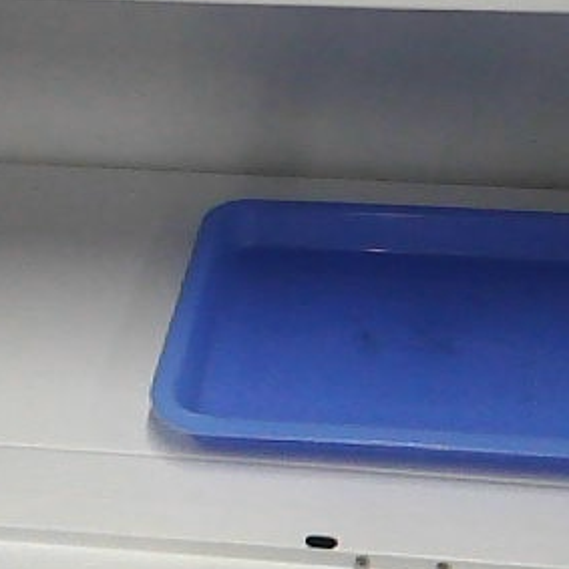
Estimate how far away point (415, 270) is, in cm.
73.0
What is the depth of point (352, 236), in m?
0.75
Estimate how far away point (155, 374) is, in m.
0.62
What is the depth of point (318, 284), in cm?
71.2
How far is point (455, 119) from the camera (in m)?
0.85
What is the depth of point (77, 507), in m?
0.52
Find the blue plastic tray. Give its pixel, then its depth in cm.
(481, 330), 66.1 cm
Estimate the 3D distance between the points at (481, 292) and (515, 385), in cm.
10.2
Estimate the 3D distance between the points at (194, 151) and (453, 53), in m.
0.25
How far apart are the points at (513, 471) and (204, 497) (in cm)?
17.3
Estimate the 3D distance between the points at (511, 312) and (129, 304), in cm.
26.5
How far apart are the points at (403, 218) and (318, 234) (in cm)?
6.5
